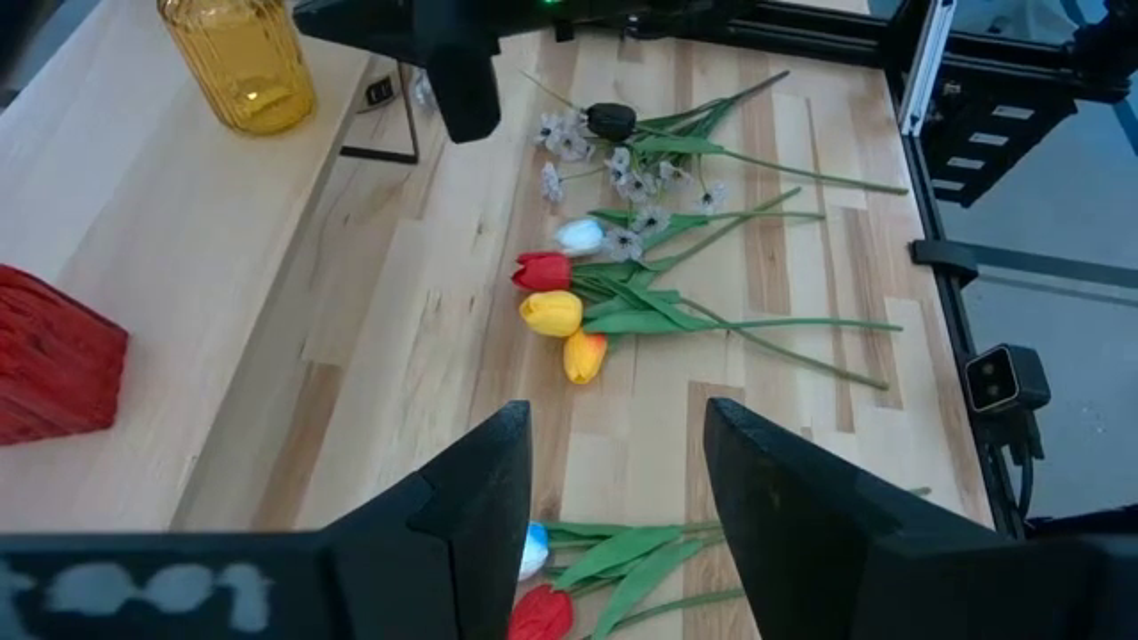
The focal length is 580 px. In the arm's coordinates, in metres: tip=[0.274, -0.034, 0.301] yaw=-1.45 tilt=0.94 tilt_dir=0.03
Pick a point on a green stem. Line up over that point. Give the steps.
Green stem: at (717, 596)
Spot straight below the gripper: (537, 614)
Error right in the picture ≈ 0.122 m
Error up in the picture ≈ 0.015 m
Picture right, in the arm's axes = (cos(yaw), sin(yaw)) = (cos(-1.45), sin(-1.45)) = (0.121, -0.993)
Picture up, in the arm's axes = (-sin(yaw), cos(yaw)) = (0.993, 0.121)
Move = error right × picture right + error up × picture up = 0.122 × (0.121, -0.993) + 0.015 × (0.993, 0.121) = (0.030, -0.119) m
New position = tip + move = (0.274, -0.034) + (0.030, -0.119) = (0.304, -0.153) m
Distance to move = √(0.030² + (-0.119)²) = 0.123 m
Already lined up (within 0.02 m)? 0.123 ≥ 0.02, so no
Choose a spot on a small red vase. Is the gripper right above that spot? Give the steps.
Small red vase: at (61, 344)
Spot straight below the gripper: (537, 614)
Error right in the picture ≈ -0.211 m
Error up in the picture ≈ 0.081 m
Picture right, in the arm's axes = (cos(yaw), sin(yaw)) = (cos(-1.45), sin(-1.45)) = (0.121, -0.993)
Picture up, in the arm's axes = (-sin(yaw), cos(yaw)) = (0.993, 0.121)
Move = error right × picture right + error up × picture up = -0.211 × (0.121, -0.993) + 0.081 × (0.993, 0.121) = (0.055, 0.219) m
New position = tip + move = (0.274, -0.034) + (0.055, 0.219) = (0.329, 0.185) m
Distance to move = √(0.055² + 0.219²) = 0.226 m
Lined up (within 0.02 m)? 0.226 ≥ 0.02, so no
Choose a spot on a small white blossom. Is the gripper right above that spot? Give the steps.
Small white blossom: at (623, 240)
Spot straight below the gripper: (537, 614)
Error right in the picture ≈ 0.063 m
Error up in the picture ≈ 0.285 m
Picture right, in the arm's axes = (cos(yaw), sin(yaw)) = (cos(-1.45), sin(-1.45)) = (0.121, -0.993)
Picture up, in the arm's axes = (-sin(yaw), cos(yaw)) = (0.993, 0.121)
Move = error right × picture right + error up × picture up = 0.063 × (0.121, -0.993) + 0.285 × (0.993, 0.121) = (0.291, -0.028) m
New position = tip + move = (0.274, -0.034) + (0.291, -0.028) = (0.565, -0.062) m
Distance to move = √(0.291² + (-0.028)²) = 0.292 m
Lined up (within 0.02 m)? 0.292 ≥ 0.02, so no
